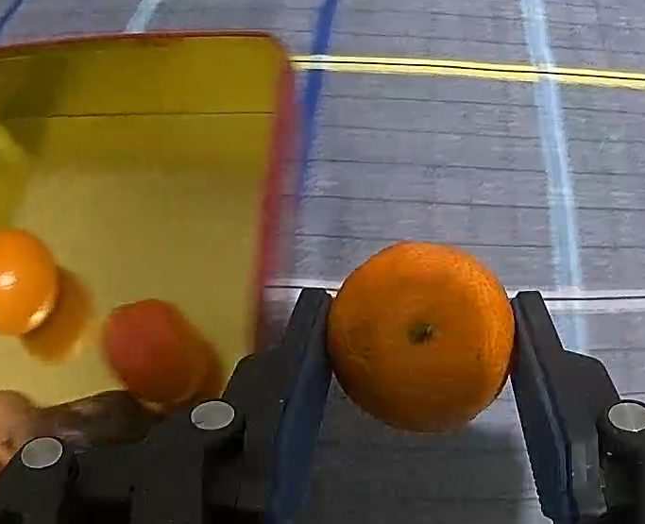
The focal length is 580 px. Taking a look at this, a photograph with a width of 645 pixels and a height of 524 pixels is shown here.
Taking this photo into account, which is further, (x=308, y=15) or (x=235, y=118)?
(x=308, y=15)

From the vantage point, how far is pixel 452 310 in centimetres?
10.1

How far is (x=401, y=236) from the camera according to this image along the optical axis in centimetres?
21.3

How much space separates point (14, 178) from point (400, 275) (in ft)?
0.696

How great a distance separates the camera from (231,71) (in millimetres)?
218

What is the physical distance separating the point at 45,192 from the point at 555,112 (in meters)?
0.228

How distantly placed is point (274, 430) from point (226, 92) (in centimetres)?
17.9

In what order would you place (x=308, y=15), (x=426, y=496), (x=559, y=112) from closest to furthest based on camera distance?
(x=426, y=496), (x=559, y=112), (x=308, y=15)

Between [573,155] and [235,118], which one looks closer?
[573,155]

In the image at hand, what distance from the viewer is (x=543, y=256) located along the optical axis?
0.203 m

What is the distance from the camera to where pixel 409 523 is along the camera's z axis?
6.67 inches

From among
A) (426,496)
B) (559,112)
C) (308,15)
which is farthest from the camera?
(308,15)

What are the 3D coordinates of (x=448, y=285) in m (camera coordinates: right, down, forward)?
(0.023, 0.005, 0.104)

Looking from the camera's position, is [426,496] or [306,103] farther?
[306,103]

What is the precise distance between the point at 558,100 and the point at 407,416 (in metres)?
0.182

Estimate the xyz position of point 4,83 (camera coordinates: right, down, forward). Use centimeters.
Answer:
(-15.1, -7.3, 23.1)

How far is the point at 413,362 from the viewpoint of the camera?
10.2 centimetres

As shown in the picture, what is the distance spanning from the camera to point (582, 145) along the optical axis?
0.221m

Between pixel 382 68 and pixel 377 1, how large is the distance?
49 mm

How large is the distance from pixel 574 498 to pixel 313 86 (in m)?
0.216

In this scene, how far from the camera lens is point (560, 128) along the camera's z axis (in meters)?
0.226

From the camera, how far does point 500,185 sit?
0.217m

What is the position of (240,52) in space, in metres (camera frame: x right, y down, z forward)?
(-0.033, -0.077, 0.207)
